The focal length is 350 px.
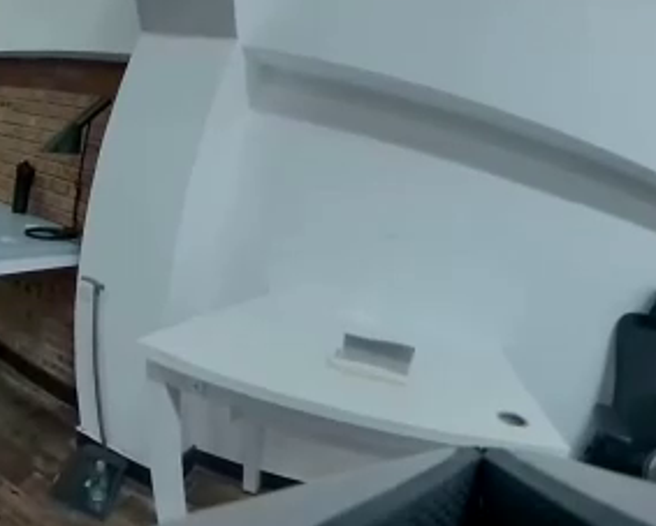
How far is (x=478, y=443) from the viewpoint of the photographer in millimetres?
514

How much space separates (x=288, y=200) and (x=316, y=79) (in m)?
0.409

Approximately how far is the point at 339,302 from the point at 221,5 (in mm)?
962

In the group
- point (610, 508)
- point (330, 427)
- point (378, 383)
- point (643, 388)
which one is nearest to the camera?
point (610, 508)

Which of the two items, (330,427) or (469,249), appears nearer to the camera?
(330,427)

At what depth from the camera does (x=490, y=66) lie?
2.825 ft

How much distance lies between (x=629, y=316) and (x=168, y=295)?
4.967 ft

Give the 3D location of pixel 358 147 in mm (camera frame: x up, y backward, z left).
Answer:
(373, -1133, -82)

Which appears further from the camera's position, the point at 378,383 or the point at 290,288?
the point at 290,288

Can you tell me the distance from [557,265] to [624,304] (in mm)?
315

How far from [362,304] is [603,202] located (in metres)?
0.903

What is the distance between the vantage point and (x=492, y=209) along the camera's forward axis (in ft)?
3.366

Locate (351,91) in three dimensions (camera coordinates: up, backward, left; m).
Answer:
(0.562, -1.131, -0.046)

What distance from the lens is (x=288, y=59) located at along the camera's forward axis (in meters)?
1.056

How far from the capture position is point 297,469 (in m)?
1.246

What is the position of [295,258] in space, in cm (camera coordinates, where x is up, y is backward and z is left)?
(1.5, -120.3, 10.5)

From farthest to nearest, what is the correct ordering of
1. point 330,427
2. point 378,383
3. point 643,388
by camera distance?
point 643,388 > point 378,383 > point 330,427

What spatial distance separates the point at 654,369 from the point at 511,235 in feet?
2.364

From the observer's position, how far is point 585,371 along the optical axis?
0.959 metres

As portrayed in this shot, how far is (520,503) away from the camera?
0.211 ft

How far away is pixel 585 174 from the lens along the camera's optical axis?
3.057ft

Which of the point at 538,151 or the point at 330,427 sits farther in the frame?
the point at 538,151

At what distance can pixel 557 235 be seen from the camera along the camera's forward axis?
96.9 centimetres
